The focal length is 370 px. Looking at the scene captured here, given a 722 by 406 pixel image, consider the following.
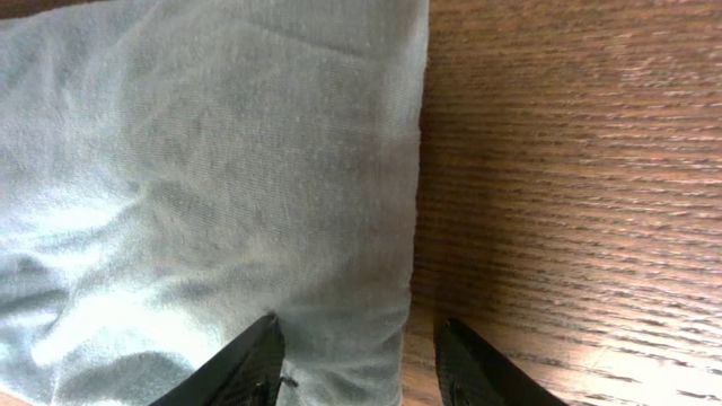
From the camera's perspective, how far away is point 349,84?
3.50 inches

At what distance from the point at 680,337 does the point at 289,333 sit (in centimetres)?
9.3

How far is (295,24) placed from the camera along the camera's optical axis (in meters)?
0.091

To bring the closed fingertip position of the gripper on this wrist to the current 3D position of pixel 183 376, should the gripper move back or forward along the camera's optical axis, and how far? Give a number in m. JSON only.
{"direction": "forward", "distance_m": 0.029}

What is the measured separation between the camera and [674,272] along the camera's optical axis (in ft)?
0.251

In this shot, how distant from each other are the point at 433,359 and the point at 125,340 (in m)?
0.108

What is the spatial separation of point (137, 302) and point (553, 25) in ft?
0.471

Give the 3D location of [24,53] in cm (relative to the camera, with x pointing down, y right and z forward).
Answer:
(-5.1, -11.4, 12.5)

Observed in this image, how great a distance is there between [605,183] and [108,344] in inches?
6.44

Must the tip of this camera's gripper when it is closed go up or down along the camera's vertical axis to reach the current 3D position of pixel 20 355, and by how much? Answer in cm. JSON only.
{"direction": "down", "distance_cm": 2.8}

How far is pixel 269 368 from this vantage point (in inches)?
3.32

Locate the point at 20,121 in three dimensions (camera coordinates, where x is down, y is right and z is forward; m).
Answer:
(-0.029, -0.119, 0.129)

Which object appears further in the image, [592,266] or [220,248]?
[220,248]

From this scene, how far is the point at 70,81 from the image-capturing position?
0.119m

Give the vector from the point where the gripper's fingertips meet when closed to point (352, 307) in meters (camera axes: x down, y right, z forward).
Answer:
(-0.007, -0.001, 0.003)

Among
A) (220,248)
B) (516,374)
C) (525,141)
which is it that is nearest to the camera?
(516,374)

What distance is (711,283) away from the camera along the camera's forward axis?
7.4cm

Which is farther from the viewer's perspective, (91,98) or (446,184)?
(91,98)

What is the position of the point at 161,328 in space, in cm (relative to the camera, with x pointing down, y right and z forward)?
(4.2, -6.5, 12.1)

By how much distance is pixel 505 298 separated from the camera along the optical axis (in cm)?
9.0

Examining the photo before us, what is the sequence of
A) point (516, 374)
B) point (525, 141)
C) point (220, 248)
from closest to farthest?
point (516, 374), point (525, 141), point (220, 248)

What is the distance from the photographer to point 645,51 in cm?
7.3

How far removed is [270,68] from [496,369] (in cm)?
8.5

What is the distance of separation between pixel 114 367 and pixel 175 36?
11.6 cm

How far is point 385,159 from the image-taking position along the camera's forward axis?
3.60 inches

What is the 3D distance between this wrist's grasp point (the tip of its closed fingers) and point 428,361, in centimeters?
2.2
